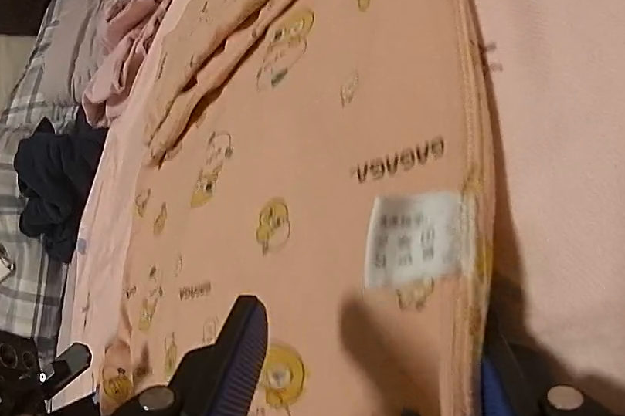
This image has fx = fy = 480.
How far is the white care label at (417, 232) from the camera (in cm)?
13.5
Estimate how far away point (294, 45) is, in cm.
22.0
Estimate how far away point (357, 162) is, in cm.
15.7
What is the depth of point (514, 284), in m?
0.10
